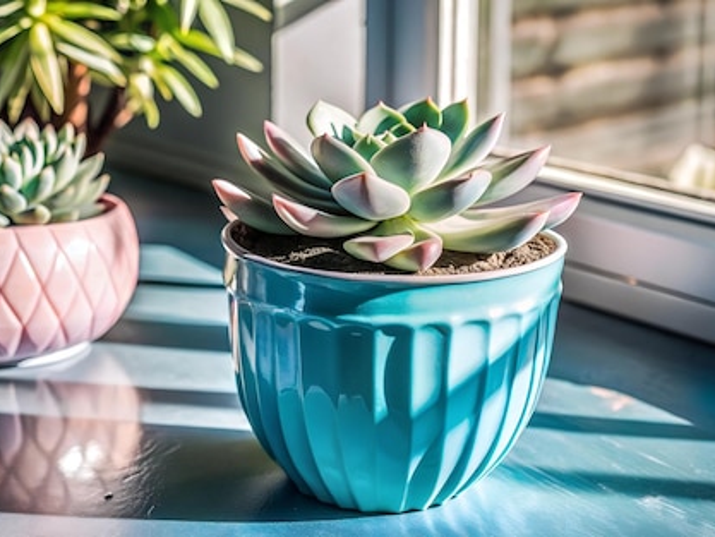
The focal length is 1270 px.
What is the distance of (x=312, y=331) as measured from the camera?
0.63 meters

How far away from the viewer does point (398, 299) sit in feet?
2.02

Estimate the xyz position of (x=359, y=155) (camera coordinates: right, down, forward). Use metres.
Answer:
(0.00, -0.06, 0.63)

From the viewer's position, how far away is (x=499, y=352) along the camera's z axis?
0.64m

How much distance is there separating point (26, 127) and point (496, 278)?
44 centimetres

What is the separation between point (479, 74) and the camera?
1.27m

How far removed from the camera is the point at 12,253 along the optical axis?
86 centimetres

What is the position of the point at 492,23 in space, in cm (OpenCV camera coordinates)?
(14, -25, 131)

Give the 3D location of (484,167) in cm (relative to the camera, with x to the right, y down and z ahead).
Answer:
(7, -5, 68)

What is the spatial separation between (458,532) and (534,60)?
1026 mm

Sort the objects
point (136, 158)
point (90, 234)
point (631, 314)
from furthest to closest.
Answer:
1. point (136, 158)
2. point (631, 314)
3. point (90, 234)

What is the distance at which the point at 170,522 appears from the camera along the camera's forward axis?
2.24 feet

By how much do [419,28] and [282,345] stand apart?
624 mm

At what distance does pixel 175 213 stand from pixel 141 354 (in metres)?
0.42

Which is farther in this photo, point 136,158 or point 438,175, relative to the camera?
point 136,158

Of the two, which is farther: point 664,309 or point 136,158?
point 136,158

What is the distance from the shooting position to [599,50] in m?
1.92

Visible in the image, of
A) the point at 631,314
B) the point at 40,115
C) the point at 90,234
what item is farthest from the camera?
the point at 40,115

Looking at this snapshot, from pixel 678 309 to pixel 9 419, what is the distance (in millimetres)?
519

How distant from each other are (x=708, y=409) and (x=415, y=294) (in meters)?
0.33

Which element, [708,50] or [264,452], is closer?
[264,452]

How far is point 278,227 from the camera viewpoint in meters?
0.67

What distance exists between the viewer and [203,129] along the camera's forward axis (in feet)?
4.77
